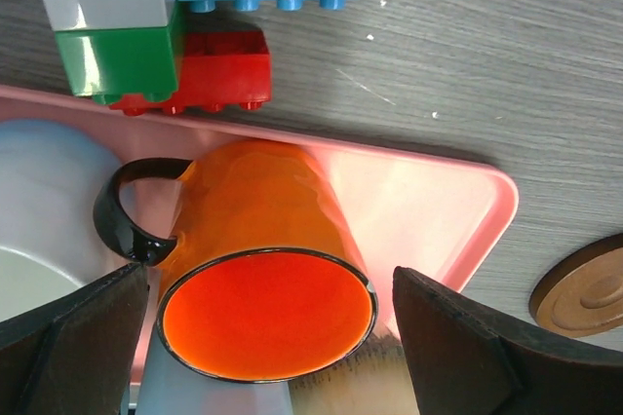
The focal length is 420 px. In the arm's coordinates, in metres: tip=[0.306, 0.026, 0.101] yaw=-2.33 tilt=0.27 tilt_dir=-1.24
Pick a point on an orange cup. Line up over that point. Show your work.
Orange cup: at (268, 297)
Where the gripper would land: (249, 156)
Error right in the picture ≈ 0.005 m
Error up in the picture ≈ -0.063 m
Picture right, in the arm's axes = (cos(yaw), sin(yaw)) = (cos(-2.33), sin(-2.33)) = (-0.688, -0.725)
Picture up, in the arm's axes = (-sin(yaw), cos(yaw)) = (0.725, -0.688)
Move = error right · picture right + error up · picture up = 0.005 · (-0.688, -0.725) + (-0.063) · (0.725, -0.688) = (-0.049, 0.040) m
Goal = tip + move = (0.306, 0.026) + (-0.049, 0.040) = (0.257, 0.066) m
Distance to move = √((-0.049)² + 0.040²) = 0.063 m
Lined up already (within 0.02 m)? 0.063 ≥ 0.02, so no
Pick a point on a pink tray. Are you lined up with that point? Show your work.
Pink tray: at (429, 207)
Where the gripper would land: (249, 156)
Error right in the picture ≈ 0.106 m
Error up in the picture ≈ -0.040 m
Picture right, in the arm's axes = (cos(yaw), sin(yaw)) = (cos(-2.33), sin(-2.33)) = (-0.688, -0.725)
Picture up, in the arm's axes = (-sin(yaw), cos(yaw)) = (0.725, -0.688)
Move = error right · picture right + error up · picture up = 0.106 · (-0.688, -0.725) + (-0.040) · (0.725, -0.688) = (-0.102, -0.049) m
Goal = tip + move = (0.306, 0.026) + (-0.102, -0.049) = (0.204, -0.023) m
Distance to move = √((-0.102)² + (-0.049)²) = 0.113 m
Lined up (within 0.02 m)? 0.113 ≥ 0.02, so no
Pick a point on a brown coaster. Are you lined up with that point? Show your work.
Brown coaster: at (615, 278)
Where the gripper would land: (249, 156)
Error right in the picture ≈ 0.271 m
Error up in the picture ≈ -0.115 m
Picture right, in the arm's axes = (cos(yaw), sin(yaw)) = (cos(-2.33), sin(-2.33)) = (-0.688, -0.725)
Picture up, in the arm's axes = (-sin(yaw), cos(yaw)) = (0.725, -0.688)
Move = error right · picture right + error up · picture up = 0.271 · (-0.688, -0.725) + (-0.115) · (0.725, -0.688) = (-0.270, -0.117) m
Goal = tip + move = (0.306, 0.026) + (-0.270, -0.117) = (0.036, -0.091) m
Distance to move = √((-0.270)² + (-0.117)²) = 0.294 m
Lined up (within 0.02 m)? 0.294 ≥ 0.02, so no
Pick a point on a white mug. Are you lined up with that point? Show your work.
White mug: at (202, 414)
Where the gripper would land: (249, 156)
Error right in the picture ≈ -0.030 m
Error up in the picture ≈ -0.073 m
Picture right, in the arm's axes = (cos(yaw), sin(yaw)) = (cos(-2.33), sin(-2.33)) = (-0.688, -0.725)
Picture up, in the arm's axes = (-sin(yaw), cos(yaw)) = (0.725, -0.688)
Move = error right · picture right + error up · picture up = -0.030 · (-0.688, -0.725) + (-0.073) · (0.725, -0.688) = (-0.032, 0.072) m
Goal = tip + move = (0.306, 0.026) + (-0.032, 0.072) = (0.274, 0.098) m
Distance to move = √((-0.032)² + 0.072²) = 0.079 m
Lined up (within 0.02 m)? 0.079 ≥ 0.02, so no
